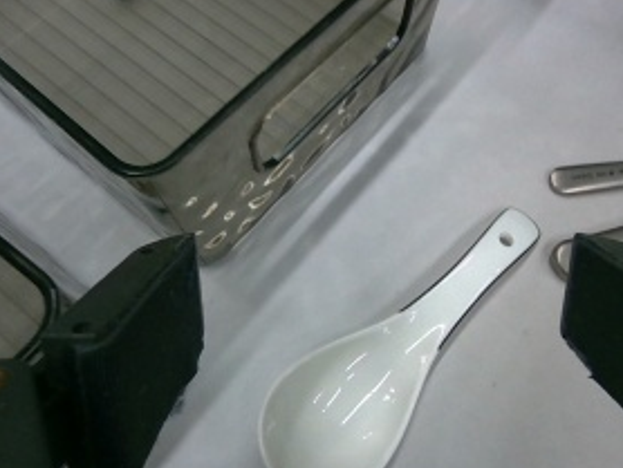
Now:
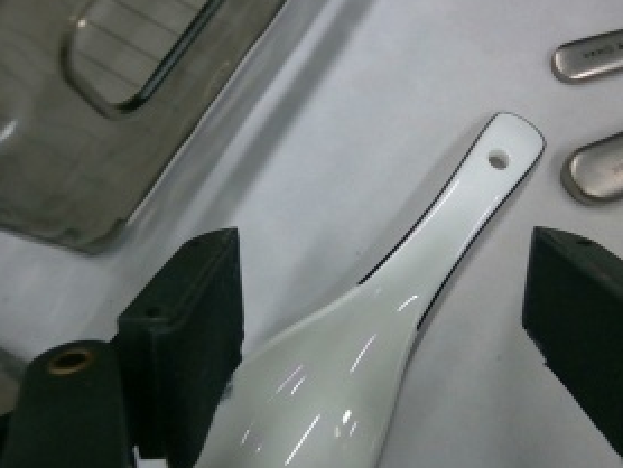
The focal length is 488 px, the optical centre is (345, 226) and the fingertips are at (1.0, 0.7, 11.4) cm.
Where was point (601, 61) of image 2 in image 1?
[584, 183]
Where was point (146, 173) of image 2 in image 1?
[256, 213]
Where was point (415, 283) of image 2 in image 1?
[441, 315]
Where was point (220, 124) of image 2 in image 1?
[308, 187]
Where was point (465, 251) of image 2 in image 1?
[475, 301]
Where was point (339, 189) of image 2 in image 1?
[389, 244]
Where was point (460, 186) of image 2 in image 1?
[478, 254]
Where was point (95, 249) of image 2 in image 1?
[208, 261]
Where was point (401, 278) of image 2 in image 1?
[431, 311]
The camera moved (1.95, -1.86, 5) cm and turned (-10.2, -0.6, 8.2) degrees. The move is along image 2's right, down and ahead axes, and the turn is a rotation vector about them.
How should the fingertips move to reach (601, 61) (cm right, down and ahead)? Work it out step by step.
In image 1: (584, 183)
Lens distortion: small
With the camera's turn undone = (584, 183) rotated by (10.2, 0.6, -8.2) degrees = (584, 57)
Disparity in x = 584 - 601 = -17 px
Pixels from centre = 584 - 345 = 239 px
Depth = (focal length × move right - pixels from centre × move ahead) / disparity = (488 × 1.95 - 239 × 5) / (-17) = (951.6 - 1195) / (-17) = -243.4 / (-17) = 14.3 cm
Right of the camera ≈ 7.6 cm
Down from the camera ≈ -4.9 cm
Offset = (right, down, depth) - fingertips = (7.6, -4.9, 14.3) - (1.0, 0.7, 11.4) = (6.6, -5.6, 2.9) cm
Between the fingers? no
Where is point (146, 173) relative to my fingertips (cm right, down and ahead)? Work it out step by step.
In image 1: (256, 213)
Lens distortion: small
With the camera's turn undone = (256, 213) rotated by (10.2, 0.6, -8.2) degrees = (252, 138)
Disparity in x = 252 - 146 = 106 px
Pixels from centre = 252 - 345 = -93 px
Depth = (focal length × move right - pixels from centre × move ahead) / disparity = (488 × 1.95 - (-93) × 5) / 106 = (951.6 - (-465)) / 106 = 1416.6 / 106 = 13.4 cm
Right of the camera = (x - centre x) × depth / focal length = (146 - 345) × 13.4 / 488 = -5.5 cm
Down from the camera = (y - centre y) × depth / focal length = (173 - 226) × 13.4 / 488 = -1.5 cm
Offset = (right, down, depth) - fingertips = (-5.5, -1.5, 13.4) - (1.0, 0.7, 11.4) = (-6.5, -2.2, 2.0) cm
Between the fingers? no
